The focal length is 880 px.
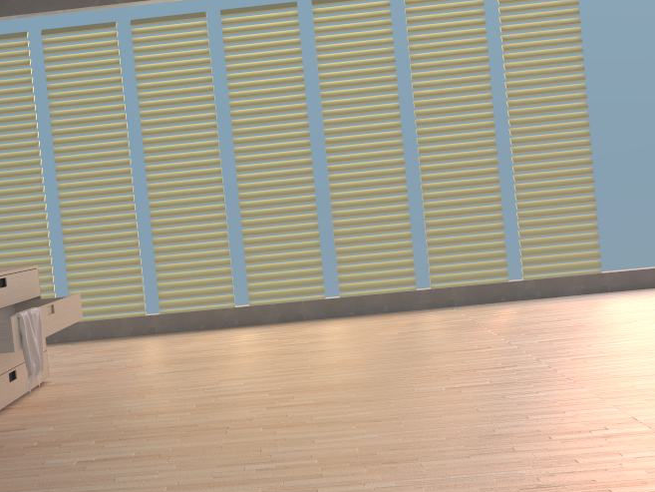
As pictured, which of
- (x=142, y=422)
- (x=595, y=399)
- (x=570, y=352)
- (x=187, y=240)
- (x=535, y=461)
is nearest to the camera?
(x=535, y=461)

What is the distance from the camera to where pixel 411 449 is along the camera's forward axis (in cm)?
271

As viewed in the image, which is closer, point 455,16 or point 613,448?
point 613,448

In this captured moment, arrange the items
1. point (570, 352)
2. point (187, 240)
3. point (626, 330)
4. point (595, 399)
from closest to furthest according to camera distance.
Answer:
point (595, 399) → point (570, 352) → point (626, 330) → point (187, 240)

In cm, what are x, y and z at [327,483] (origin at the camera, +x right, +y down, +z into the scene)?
(0, 65, 243)

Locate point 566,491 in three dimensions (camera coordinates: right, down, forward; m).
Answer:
(0.59, 0.60, 2.23)

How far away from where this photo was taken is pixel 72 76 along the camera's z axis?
6121mm

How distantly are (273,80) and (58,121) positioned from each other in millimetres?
1554

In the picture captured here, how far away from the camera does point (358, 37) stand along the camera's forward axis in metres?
6.17

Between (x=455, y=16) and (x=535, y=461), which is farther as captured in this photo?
(x=455, y=16)

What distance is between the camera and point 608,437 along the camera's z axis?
2677 millimetres

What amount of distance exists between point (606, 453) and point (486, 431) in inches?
16.8

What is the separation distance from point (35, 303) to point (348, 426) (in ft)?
7.14

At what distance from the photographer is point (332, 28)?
20.3 ft

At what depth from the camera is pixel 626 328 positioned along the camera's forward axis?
4646mm

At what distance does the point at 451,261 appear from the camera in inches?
246

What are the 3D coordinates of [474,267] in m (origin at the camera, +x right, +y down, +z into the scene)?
(1.01, 0.15, 6.26)

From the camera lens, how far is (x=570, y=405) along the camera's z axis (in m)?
3.11

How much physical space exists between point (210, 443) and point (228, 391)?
0.89 metres

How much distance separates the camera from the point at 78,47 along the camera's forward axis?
6121 millimetres

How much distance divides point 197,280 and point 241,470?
3.68 meters

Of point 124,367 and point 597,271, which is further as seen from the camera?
point 597,271

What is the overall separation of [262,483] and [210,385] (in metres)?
1.59
